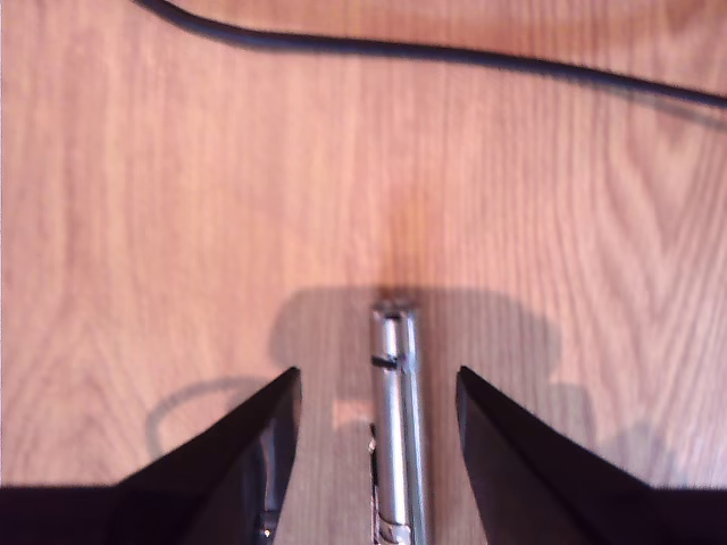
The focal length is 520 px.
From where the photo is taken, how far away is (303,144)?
162mm

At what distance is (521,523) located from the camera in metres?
0.091

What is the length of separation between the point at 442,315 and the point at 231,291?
0.230 feet

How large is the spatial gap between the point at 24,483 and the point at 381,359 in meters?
0.120

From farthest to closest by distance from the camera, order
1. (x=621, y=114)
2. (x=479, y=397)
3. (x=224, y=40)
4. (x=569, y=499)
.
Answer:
1. (x=621, y=114)
2. (x=224, y=40)
3. (x=479, y=397)
4. (x=569, y=499)

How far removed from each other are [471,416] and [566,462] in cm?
3.2

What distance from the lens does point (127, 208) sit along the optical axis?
15.7 centimetres

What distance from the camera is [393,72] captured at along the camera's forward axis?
0.533 feet

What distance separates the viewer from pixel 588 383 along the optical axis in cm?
18.7

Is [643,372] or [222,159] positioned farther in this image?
[643,372]

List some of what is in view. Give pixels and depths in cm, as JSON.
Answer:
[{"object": "laser pointer", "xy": [397, 432], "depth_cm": 16.1}]

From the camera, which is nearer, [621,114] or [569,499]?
[569,499]

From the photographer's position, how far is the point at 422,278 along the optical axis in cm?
17.3

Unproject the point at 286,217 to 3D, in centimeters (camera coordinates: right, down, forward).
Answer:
(-2.6, -1.8, 16.4)

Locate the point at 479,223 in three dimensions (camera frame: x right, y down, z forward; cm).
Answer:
(3.7, -1.7, 17.3)

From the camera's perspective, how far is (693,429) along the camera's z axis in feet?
0.644

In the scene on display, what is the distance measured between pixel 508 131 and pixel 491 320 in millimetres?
64

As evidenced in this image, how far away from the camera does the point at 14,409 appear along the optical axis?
0.527ft
